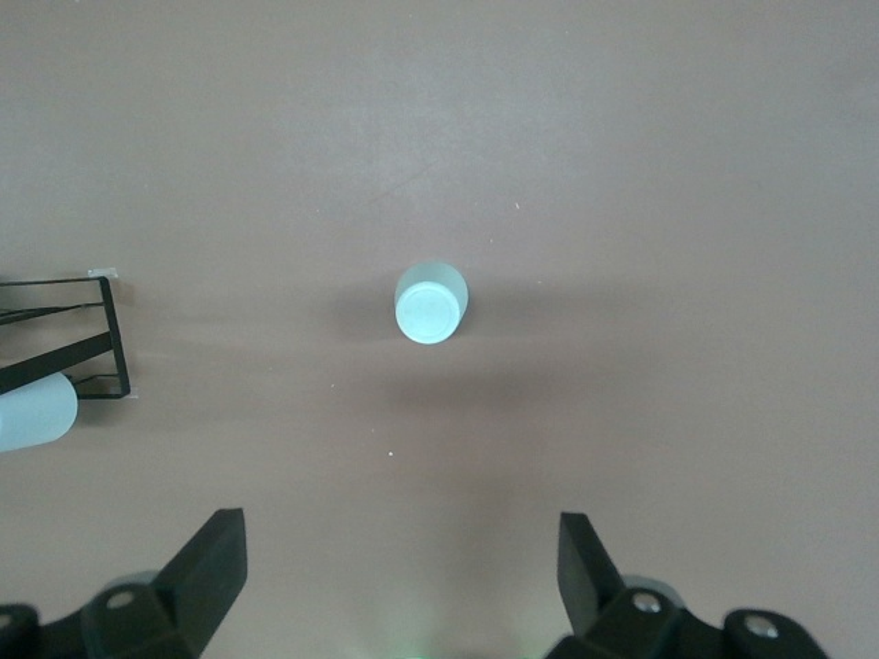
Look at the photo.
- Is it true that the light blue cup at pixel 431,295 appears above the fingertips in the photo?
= yes
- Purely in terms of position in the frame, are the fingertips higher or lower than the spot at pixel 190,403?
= lower
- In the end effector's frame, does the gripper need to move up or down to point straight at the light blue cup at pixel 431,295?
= up
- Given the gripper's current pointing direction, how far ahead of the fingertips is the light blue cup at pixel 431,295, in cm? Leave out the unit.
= 30.4
